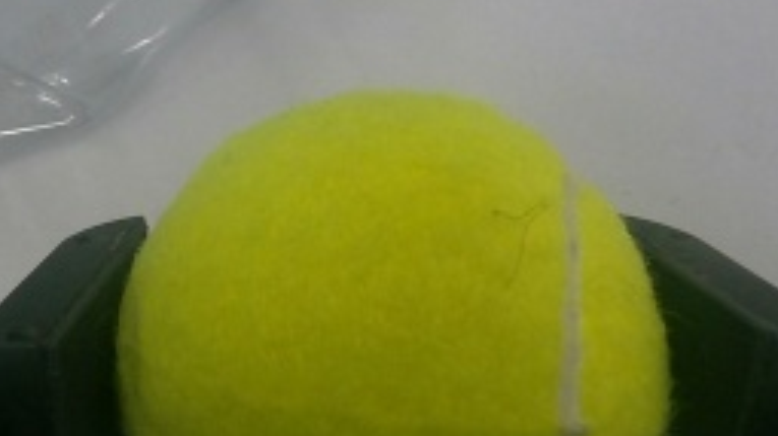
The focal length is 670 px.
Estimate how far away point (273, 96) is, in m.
0.183
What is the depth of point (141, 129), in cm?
19.0
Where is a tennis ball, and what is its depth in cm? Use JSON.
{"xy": [395, 352], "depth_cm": 6.6}
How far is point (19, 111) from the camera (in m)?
0.200
